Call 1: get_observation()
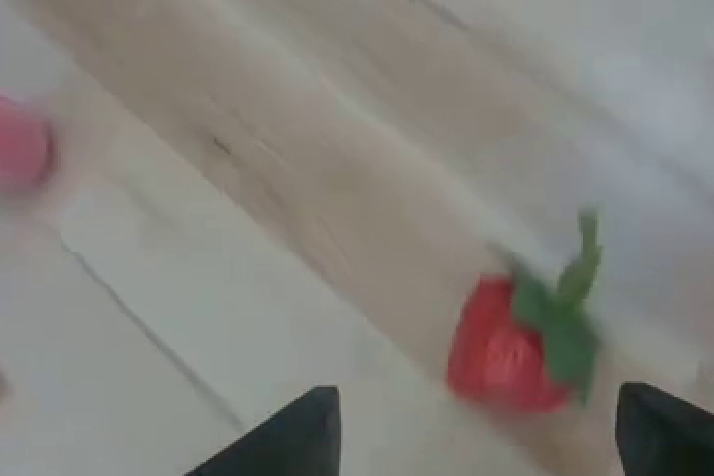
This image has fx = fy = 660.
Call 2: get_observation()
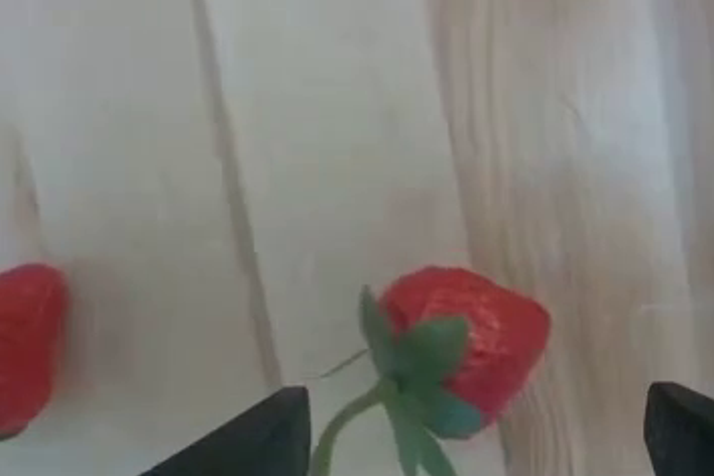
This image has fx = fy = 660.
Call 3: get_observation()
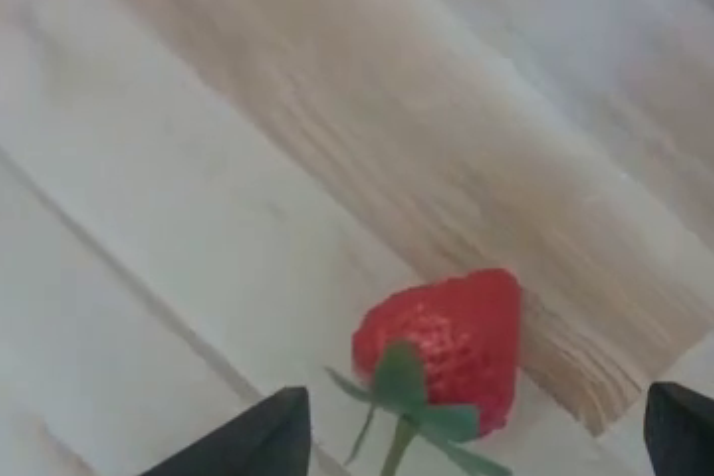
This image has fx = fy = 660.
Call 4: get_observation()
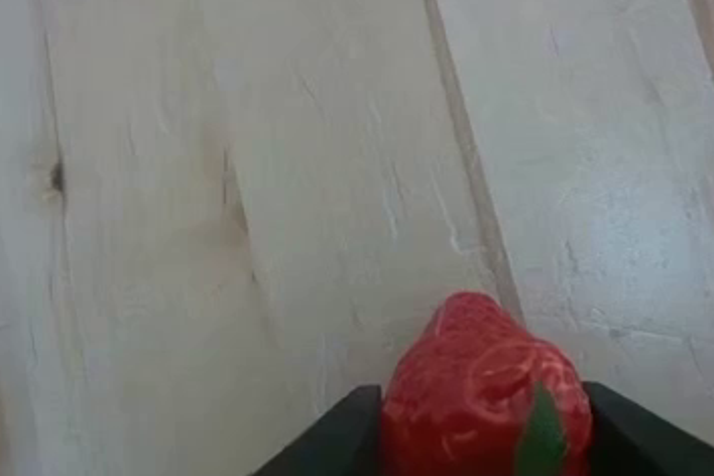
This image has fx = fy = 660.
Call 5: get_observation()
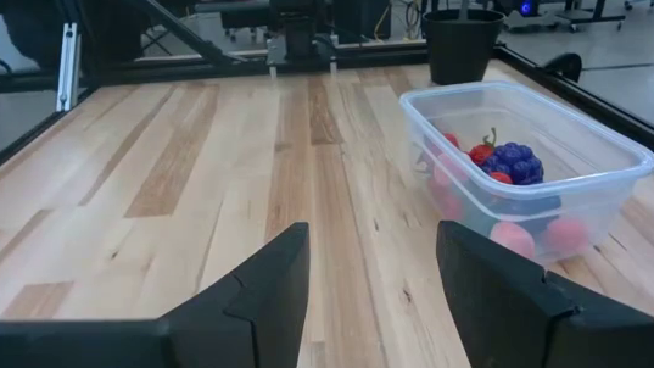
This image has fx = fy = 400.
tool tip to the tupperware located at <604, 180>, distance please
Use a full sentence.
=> The distance from the fingertips to the tupperware located at <604, 180> is 19.1 centimetres.
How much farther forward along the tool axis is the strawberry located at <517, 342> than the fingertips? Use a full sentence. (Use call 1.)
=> Measured along the approach axis, the fingertips are short of the strawberry located at <517, 342> by 3.7 centimetres.
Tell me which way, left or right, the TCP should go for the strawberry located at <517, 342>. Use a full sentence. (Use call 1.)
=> The strawberry located at <517, 342> lies to the gripper's right.
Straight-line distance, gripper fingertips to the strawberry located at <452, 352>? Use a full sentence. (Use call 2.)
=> The strawberry located at <452, 352> is located 1.0 centimetres from the end effector's fingertips.
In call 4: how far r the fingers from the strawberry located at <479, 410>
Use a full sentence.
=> The gap between the jaw tips and the strawberry located at <479, 410> is about 2.6 centimetres.
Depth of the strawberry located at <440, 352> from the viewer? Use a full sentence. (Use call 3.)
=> The estimated depth of the strawberry located at <440, 352> from the camera is 11.3 centimetres.
